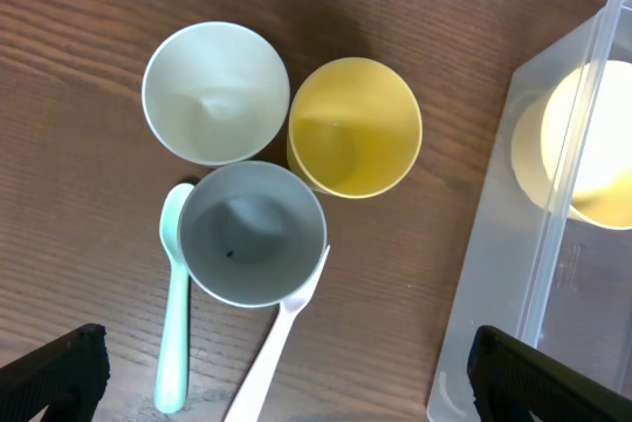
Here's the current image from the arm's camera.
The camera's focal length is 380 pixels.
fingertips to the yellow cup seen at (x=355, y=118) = 21.3 cm
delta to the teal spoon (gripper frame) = Left 7.9 cm, down 15.8 cm and forward 11.2 cm
